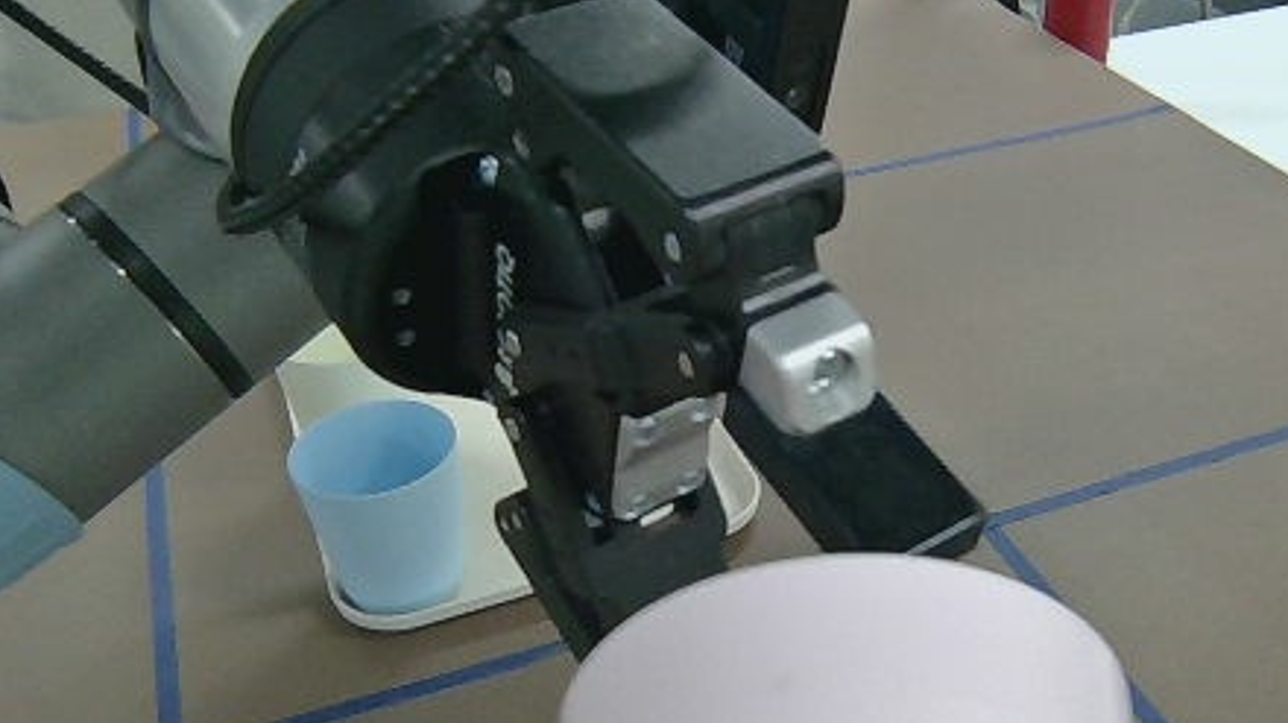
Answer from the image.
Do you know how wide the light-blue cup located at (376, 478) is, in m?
Approximately 0.070m
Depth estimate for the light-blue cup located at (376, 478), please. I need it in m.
Approximately 0.668m
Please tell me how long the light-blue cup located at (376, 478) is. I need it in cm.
Approximately 10.2cm
